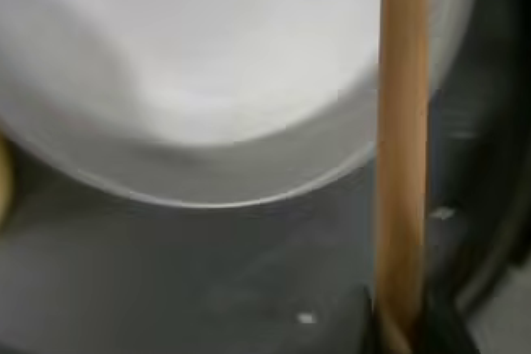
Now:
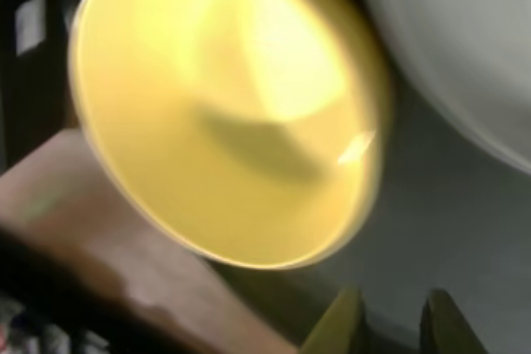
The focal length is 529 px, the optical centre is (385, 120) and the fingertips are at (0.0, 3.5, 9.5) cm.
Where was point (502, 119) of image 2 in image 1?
[110, 163]
